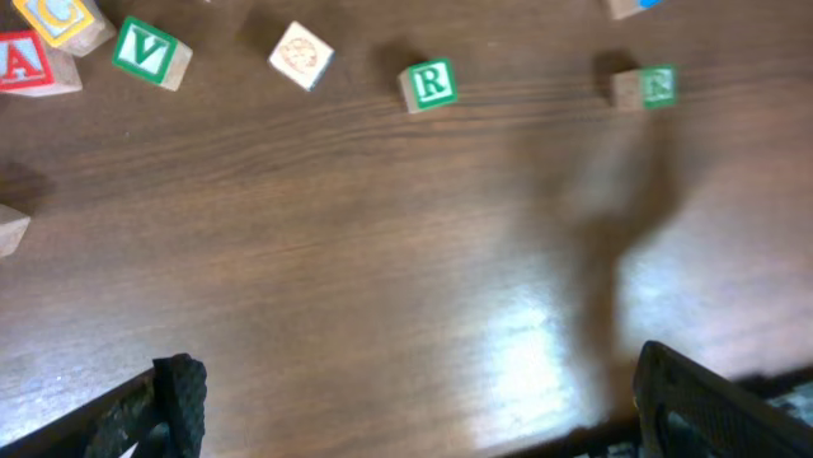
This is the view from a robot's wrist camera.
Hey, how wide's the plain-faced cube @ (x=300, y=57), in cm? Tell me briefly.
roughly 3.2cm
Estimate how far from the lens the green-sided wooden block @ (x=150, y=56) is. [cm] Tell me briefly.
Looks like 24.8cm.
